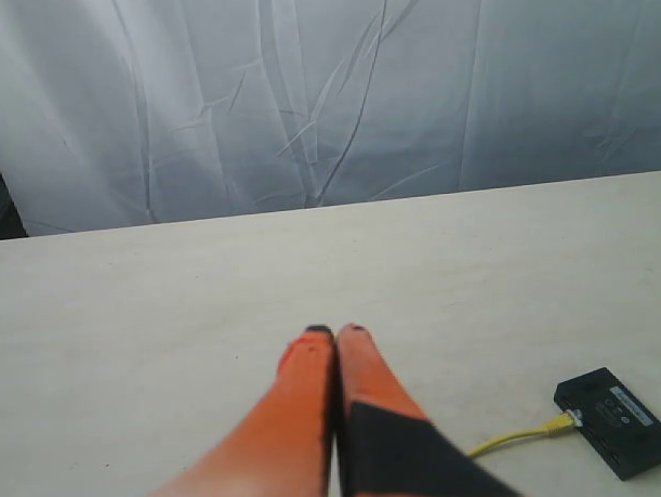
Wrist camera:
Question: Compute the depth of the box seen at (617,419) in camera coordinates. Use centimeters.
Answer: It's 44.9 centimeters away.

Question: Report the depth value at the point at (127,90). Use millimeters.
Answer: That's 750 millimeters.

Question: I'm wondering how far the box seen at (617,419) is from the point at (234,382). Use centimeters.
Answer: About 33.7 centimeters.

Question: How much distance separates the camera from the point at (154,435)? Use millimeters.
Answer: I'd say 481 millimeters.

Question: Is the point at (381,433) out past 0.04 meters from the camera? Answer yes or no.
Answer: Yes.

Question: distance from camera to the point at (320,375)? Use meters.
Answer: Roughly 0.093 meters.

